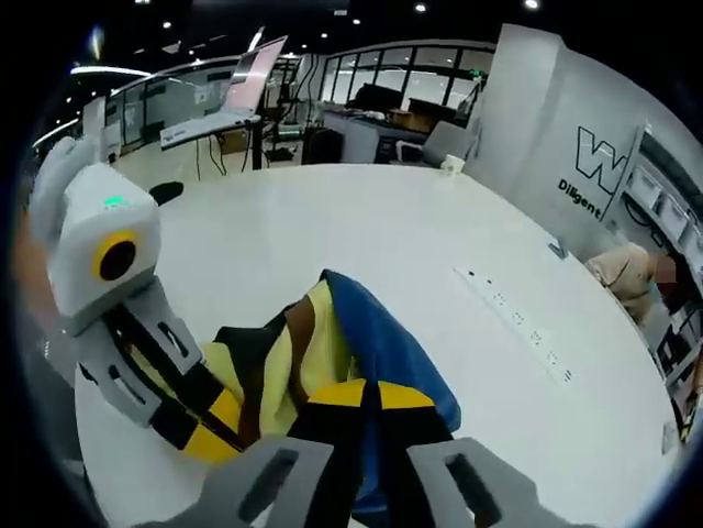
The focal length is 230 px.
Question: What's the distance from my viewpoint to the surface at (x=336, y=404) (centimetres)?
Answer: 8.4 cm

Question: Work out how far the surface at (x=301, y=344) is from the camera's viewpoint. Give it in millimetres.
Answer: 143 mm

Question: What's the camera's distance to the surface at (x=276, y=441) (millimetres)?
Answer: 58 mm

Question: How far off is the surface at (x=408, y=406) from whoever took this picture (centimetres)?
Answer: 8.2 cm

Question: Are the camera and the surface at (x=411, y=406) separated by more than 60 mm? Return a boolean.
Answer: True

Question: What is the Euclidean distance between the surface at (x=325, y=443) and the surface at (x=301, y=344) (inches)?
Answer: 3.5 in

